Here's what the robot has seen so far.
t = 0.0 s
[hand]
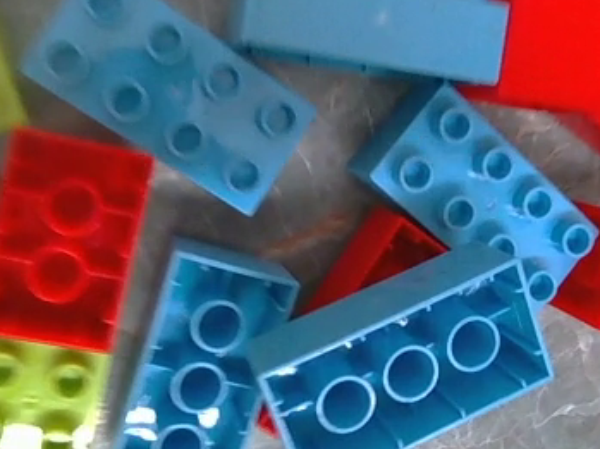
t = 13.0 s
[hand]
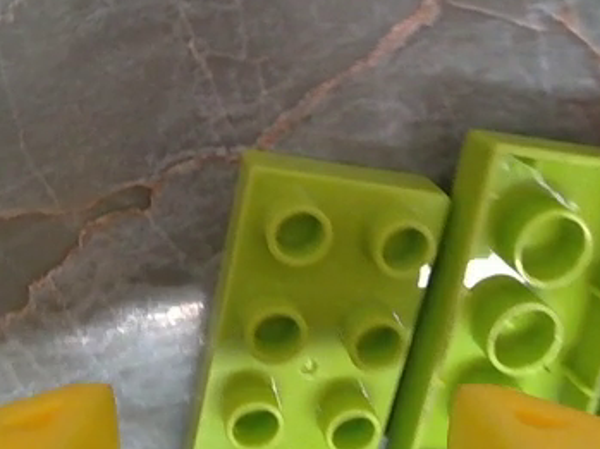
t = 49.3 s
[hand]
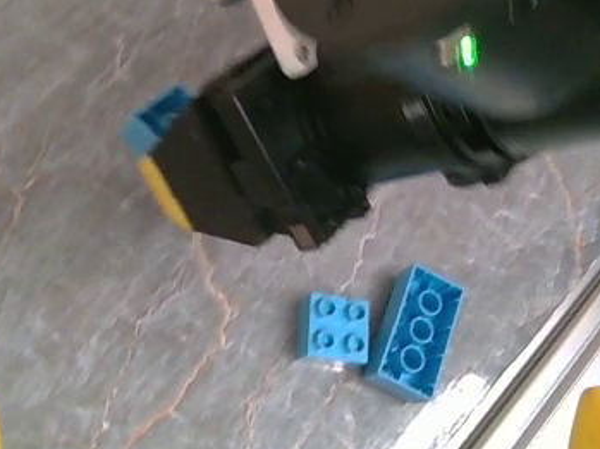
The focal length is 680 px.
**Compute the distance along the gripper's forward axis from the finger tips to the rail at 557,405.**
approximately 8.4 in

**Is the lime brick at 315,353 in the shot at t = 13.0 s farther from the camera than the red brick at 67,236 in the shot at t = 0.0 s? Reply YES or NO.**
NO

